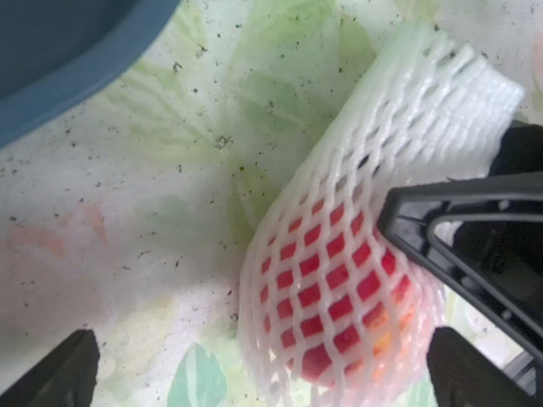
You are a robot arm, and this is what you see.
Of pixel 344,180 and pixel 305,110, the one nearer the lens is pixel 344,180.
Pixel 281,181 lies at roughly 6.1in from the camera.
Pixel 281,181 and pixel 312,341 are 2.5in apart.
